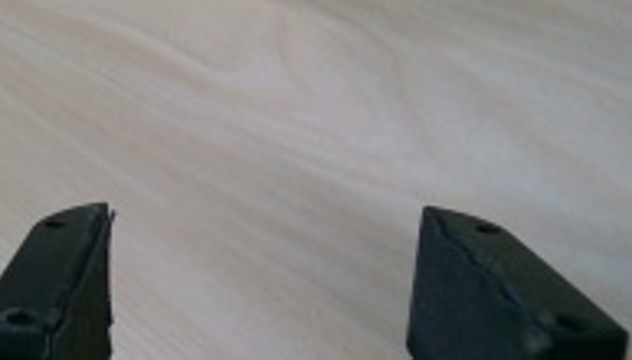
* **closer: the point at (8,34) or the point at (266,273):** the point at (266,273)
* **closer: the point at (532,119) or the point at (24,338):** the point at (24,338)
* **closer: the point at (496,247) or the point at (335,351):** the point at (496,247)
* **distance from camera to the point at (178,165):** 21 cm
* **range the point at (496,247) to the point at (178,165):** 14 cm
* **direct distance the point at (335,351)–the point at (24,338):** 12 cm
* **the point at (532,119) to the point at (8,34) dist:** 19 cm
